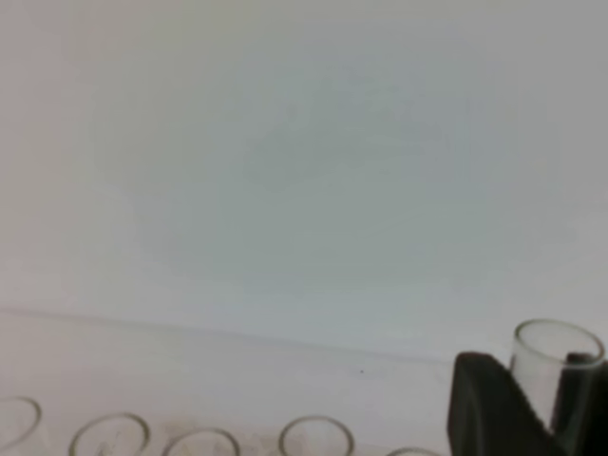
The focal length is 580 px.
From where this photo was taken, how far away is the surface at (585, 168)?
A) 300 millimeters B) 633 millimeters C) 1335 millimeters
A)
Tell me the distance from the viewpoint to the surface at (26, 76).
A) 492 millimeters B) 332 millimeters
B)
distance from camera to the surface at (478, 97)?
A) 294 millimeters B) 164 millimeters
A)
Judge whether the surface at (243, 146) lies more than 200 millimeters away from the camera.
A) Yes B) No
A)
